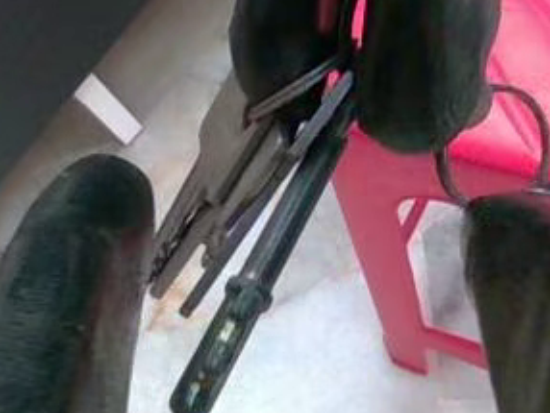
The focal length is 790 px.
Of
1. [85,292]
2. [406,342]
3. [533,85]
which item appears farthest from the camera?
[406,342]

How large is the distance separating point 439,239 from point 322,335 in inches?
6.62

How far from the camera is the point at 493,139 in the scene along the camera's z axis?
1.276 ft

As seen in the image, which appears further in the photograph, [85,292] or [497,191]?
[497,191]

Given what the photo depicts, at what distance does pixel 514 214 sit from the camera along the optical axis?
93 millimetres

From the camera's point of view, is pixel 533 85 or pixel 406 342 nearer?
pixel 533 85

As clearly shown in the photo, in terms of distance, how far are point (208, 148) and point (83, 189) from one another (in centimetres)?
2.5

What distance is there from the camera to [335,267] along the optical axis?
35.65 inches

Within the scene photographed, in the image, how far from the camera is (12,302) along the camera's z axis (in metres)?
0.066

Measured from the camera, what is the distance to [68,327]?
0.209 ft

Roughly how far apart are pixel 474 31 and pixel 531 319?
0.114 ft

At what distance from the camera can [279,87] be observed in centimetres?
9.7

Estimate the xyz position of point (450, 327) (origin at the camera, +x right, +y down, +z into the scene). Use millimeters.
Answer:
(180, 124, 811)

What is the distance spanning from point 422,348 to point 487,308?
67.9 cm

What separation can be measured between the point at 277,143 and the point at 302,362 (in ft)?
2.584

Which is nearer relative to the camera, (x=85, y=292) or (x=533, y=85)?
(x=85, y=292)

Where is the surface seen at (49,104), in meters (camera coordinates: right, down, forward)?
(-0.260, -0.117, 0.876)

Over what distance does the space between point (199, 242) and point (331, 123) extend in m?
0.026

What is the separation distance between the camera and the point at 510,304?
8.8 cm

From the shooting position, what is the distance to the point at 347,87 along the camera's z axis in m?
0.102

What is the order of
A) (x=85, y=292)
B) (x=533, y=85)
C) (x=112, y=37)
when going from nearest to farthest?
(x=85, y=292), (x=533, y=85), (x=112, y=37)

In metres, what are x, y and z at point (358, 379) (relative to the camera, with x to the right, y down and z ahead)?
(0.088, 0.183, 0.838)

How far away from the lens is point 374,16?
0.285 feet
